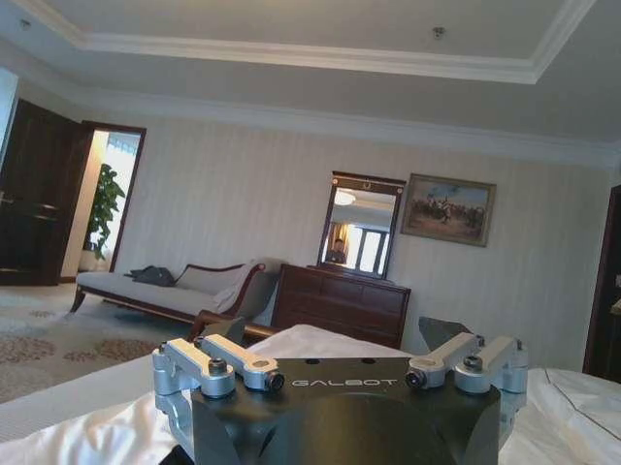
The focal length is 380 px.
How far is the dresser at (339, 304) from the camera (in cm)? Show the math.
Physical span ≈ 109.4 cm
Edges: (278, 294), (405, 316)
Span in the image = √((405 − 278)² + (316 − 294)²) = 129 px
Depth = focal length × physical span ÷ span in the image = 380 × 109.4 ÷ 129 = 322.3 cm
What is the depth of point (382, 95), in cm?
320.4
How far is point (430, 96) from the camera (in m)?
3.069
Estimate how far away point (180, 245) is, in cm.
407.6
